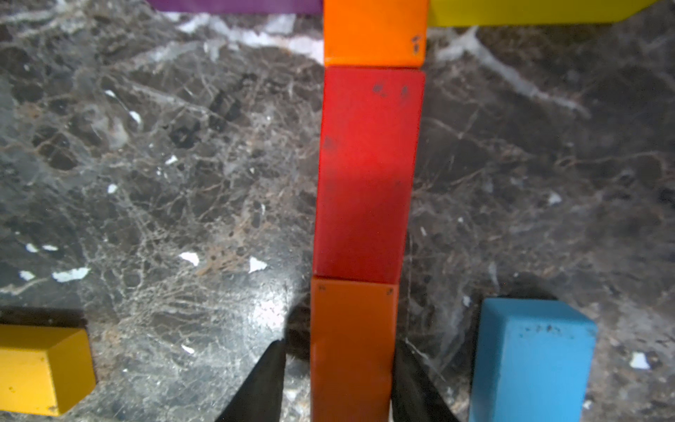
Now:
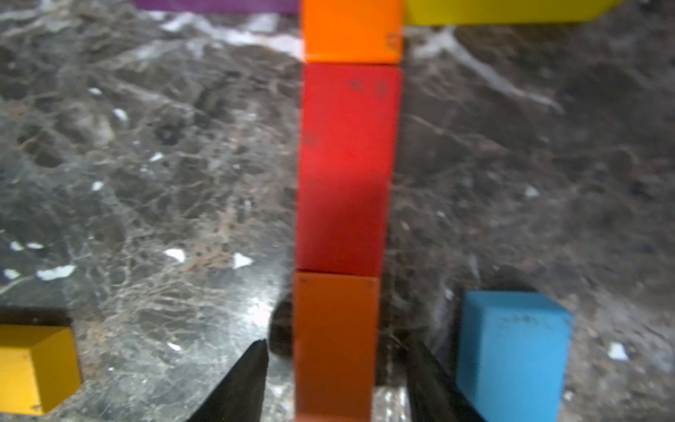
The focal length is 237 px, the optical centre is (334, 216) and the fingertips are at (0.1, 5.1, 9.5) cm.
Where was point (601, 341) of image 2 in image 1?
[622, 351]
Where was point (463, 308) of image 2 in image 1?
[481, 315]
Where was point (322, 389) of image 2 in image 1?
[338, 394]
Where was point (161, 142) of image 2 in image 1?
[176, 145]
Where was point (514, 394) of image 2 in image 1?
[534, 404]
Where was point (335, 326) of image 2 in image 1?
[354, 333]
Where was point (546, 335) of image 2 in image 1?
[568, 344]
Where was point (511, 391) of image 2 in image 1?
[531, 400]
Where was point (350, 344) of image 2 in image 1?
[369, 350]
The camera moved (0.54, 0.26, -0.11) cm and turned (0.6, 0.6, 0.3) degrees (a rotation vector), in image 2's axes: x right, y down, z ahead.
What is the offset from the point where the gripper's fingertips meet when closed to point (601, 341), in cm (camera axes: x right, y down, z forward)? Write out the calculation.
In image 1: (622, 351)
Lens distortion: small
With the camera's turn undone = (622, 351) rotated by (-0.6, -0.6, -0.3) degrees = (618, 351)
Parallax in x = 618 - 601 = 17 px
Pixels from centre = 618 - 334 = 284 px
Depth = (focal length × move right - pixels from centre × move ahead) / parallax = (237 × 0.54 - 284 × (-0.11)) / 17 = (127.98 - (-31.24)) / 17 = 159.22 / 17 = 9.4 cm
Right of the camera ≈ 10.7 cm
Down from the camera ≈ 4.6 cm
Offset = (right, down, depth) - fingertips = (10.7, 4.6, 9.4) - (0.1, 5.1, 9.5) = (10.6, -0.5, -0.1) cm
If I closed now, would that point be between the fingertips? no
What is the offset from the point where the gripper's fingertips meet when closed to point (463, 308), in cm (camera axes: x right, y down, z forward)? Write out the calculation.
In image 1: (481, 315)
Lens distortion: small
With the camera's turn undone = (481, 315) rotated by (-0.6, -0.6, -0.3) degrees = (479, 317)
Parallax in x = 479 - 463 = 16 px
Pixels from centre = 479 - 334 = 145 px
Depth = (focal length × move right - pixels from centre × move ahead) / parallax = (237 × 0.54 - 145 × (-0.11)) / 16 = (127.98 - (-15.95)) / 16 = 143.93 / 16 = 9.0 cm
Right of the camera ≈ 4.9 cm
Down from the camera ≈ 3.2 cm
Offset = (right, down, depth) - fingertips = (4.9, 3.2, 9.0) - (0.1, 5.1, 9.5) = (4.8, -1.9, -0.5) cm
If I closed now, would that point be between the fingertips? no
